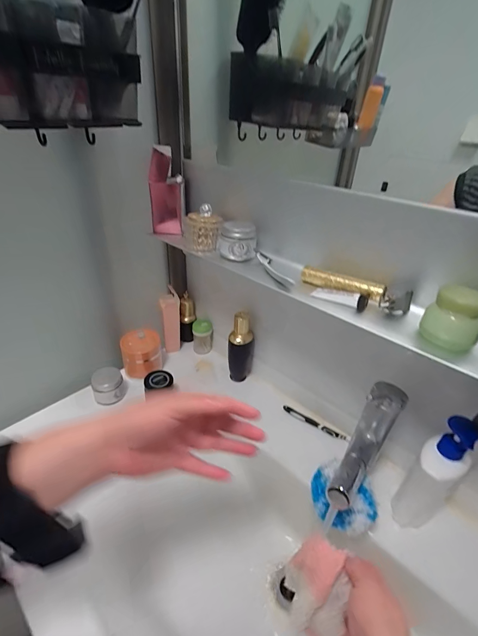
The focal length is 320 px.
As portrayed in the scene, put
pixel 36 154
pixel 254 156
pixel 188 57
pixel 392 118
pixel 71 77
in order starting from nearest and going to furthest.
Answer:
pixel 71 77, pixel 36 154, pixel 188 57, pixel 254 156, pixel 392 118

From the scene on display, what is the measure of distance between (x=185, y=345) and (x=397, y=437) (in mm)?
526

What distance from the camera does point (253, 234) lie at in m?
0.534

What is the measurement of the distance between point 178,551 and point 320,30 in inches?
43.35

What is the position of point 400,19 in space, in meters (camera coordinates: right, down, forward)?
(0.541, -1.002, 1.071)

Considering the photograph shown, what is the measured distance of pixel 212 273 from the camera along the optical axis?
731 millimetres

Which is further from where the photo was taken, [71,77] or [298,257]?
[298,257]

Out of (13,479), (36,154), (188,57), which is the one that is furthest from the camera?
(188,57)

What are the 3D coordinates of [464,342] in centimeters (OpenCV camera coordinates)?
(24.5, 2.6, 34.7)

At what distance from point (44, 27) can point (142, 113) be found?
0.159 m

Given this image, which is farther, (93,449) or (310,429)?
(310,429)

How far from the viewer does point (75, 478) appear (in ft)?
0.879

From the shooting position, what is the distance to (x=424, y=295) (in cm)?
42.1

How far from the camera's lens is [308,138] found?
895 millimetres

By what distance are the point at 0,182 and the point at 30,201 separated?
55mm

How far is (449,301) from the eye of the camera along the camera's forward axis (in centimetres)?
35.0

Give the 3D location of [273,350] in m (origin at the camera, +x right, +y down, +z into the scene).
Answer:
(0.077, 0.075, 0.724)

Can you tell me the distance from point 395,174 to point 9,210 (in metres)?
1.571

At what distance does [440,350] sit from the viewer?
365 mm

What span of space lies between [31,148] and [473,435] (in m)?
0.721

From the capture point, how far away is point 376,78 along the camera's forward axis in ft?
2.857

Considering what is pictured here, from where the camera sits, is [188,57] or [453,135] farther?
[453,135]

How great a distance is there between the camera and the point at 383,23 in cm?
102.3
